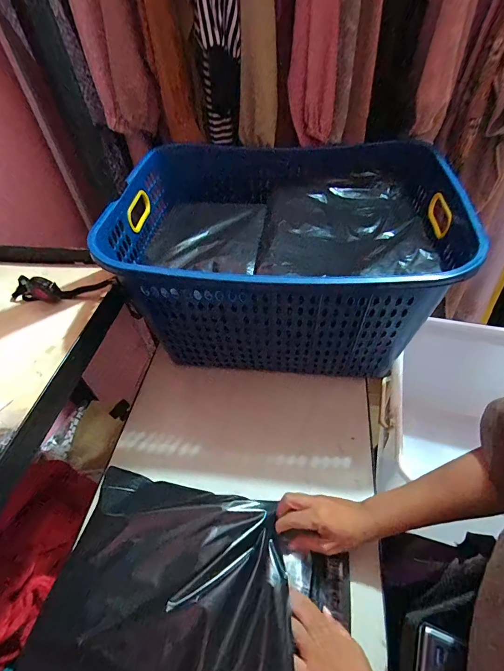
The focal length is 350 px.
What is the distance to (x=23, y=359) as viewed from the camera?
0.55 m

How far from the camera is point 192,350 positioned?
0.65 metres

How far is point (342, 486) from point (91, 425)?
0.86 meters

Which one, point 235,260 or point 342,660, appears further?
point 235,260

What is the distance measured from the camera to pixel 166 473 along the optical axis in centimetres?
57.5

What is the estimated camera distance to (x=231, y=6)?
59.8 centimetres

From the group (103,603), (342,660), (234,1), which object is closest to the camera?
(342,660)

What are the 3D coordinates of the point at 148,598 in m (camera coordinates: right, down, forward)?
(-0.129, 0.328, 0.432)

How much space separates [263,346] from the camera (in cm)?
60.0

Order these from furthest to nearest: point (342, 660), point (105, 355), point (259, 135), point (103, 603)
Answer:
point (105, 355), point (259, 135), point (103, 603), point (342, 660)

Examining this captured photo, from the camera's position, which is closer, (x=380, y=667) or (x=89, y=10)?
(x=380, y=667)

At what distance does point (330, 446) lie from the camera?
0.70 metres

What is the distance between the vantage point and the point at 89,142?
2.820ft

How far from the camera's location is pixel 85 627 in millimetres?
415

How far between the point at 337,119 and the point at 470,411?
77.0 centimetres

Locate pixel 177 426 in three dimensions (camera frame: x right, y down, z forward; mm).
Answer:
(-165, 202, 766)

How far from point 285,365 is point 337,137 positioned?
0.56m

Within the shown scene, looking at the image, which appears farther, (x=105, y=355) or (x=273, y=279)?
(x=105, y=355)

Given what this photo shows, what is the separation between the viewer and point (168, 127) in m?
0.77

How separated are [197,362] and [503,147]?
2.409 ft

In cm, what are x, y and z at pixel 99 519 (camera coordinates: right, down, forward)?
(-21.9, 26.4, 49.6)

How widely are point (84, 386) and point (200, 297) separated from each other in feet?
2.68

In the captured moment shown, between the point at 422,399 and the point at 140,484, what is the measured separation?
0.72m
